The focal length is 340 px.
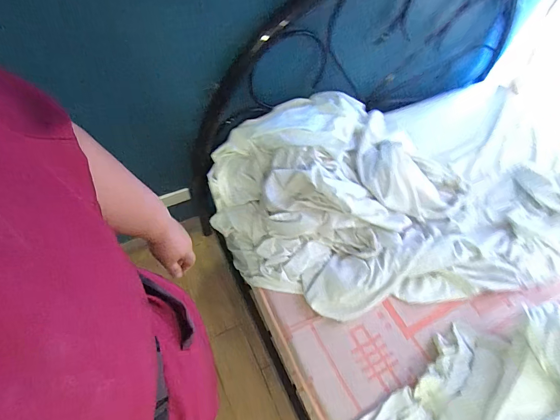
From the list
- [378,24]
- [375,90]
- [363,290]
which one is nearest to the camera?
[363,290]

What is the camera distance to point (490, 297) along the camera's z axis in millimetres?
1069

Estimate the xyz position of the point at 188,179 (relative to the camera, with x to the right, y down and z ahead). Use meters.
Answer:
(-0.353, -0.117, 1.273)

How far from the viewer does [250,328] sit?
1385 mm

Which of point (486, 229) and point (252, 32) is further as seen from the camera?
point (486, 229)

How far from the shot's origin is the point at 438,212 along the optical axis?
1127mm

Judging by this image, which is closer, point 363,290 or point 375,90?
point 363,290

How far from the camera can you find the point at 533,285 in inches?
41.26

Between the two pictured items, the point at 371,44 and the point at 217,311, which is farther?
the point at 217,311

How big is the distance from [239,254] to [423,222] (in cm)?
60.9

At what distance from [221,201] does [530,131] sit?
4.163ft

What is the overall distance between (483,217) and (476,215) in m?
0.020

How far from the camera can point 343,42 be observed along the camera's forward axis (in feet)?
3.273

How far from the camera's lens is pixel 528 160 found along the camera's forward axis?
4.315 ft

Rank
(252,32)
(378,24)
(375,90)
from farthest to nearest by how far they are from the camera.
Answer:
(375,90), (378,24), (252,32)

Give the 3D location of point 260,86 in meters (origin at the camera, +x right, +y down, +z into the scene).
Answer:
(-0.059, -0.369, 1.003)

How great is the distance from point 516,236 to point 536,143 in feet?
1.659

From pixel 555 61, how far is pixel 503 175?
0.591 meters

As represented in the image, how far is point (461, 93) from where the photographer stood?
1.496m

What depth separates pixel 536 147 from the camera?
1.348m

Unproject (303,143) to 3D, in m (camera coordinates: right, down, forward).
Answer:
(0.063, -0.187, 0.940)

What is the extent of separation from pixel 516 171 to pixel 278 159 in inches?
36.13

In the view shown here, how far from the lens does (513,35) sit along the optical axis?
4.746 ft
